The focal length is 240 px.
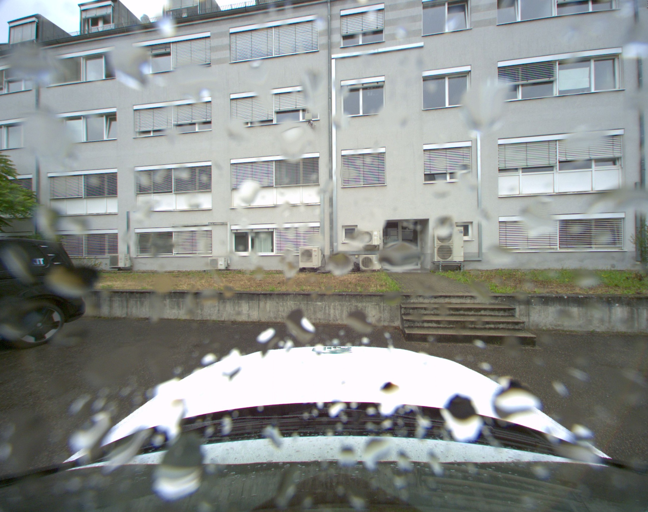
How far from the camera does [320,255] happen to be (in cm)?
1039

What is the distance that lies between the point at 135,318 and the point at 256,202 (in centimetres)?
692

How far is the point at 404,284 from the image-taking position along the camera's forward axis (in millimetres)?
6275

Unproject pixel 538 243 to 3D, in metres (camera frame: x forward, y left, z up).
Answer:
(9.60, -8.29, 0.43)

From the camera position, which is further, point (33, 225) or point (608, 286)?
point (33, 225)

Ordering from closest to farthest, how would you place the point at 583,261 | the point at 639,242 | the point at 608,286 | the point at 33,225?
1. the point at 608,286
2. the point at 639,242
3. the point at 583,261
4. the point at 33,225

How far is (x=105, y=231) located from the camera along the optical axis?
1245 cm

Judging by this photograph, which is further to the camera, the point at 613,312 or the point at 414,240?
the point at 414,240

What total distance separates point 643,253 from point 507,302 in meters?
4.39

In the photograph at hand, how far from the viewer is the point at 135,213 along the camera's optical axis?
479 inches

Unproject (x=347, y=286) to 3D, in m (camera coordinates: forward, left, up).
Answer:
(6.01, -0.47, -0.77)

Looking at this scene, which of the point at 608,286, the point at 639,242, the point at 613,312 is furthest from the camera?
the point at 639,242

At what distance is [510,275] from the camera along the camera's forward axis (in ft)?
24.3

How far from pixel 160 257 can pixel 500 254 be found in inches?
604

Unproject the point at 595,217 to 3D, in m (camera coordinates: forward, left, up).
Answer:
(9.25, -10.18, 1.38)

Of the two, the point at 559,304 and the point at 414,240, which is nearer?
the point at 559,304

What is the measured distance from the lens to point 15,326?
3.95 meters

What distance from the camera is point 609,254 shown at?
360 inches

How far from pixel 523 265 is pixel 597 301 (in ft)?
19.2

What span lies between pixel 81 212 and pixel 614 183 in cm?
2426

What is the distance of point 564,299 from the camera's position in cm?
454

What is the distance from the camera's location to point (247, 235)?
14.0 metres

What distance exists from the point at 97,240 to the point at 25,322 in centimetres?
1114
